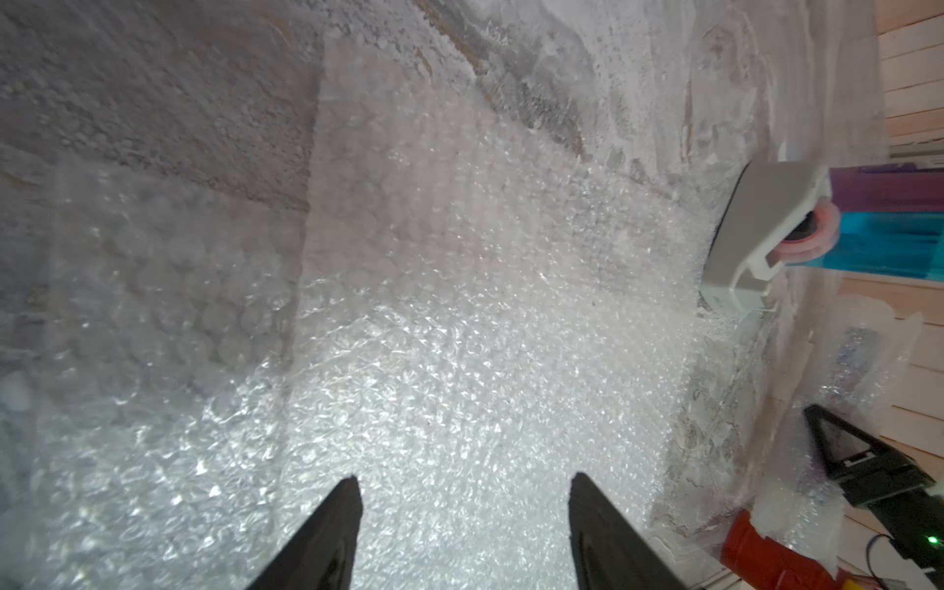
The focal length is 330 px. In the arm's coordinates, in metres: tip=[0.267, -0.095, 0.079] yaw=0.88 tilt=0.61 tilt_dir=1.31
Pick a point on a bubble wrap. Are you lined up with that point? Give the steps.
Bubble wrap: at (496, 320)
Where the gripper would land if lowered vertically: (387, 394)
Error right in the picture ≈ 0.060 m
Error up in the picture ≈ 0.023 m
Picture right, in the arm's axes = (cos(yaw), sin(yaw)) = (cos(0.88), sin(0.88)) = (0.637, 0.771)
Picture up, in the arm's axes = (-sin(yaw), cos(yaw)) = (-0.771, 0.637)
Move = error right · picture right + error up · picture up = 0.060 · (0.637, 0.771) + 0.023 · (-0.771, 0.637) = (0.020, 0.061) m
Target = tip + move = (0.267, -0.095) + (0.020, 0.061) = (0.287, -0.034) m
Length of the move = √(0.020² + 0.061²) = 0.064 m
Lined up (within 0.02 m)? 0.064 ≥ 0.02, so no
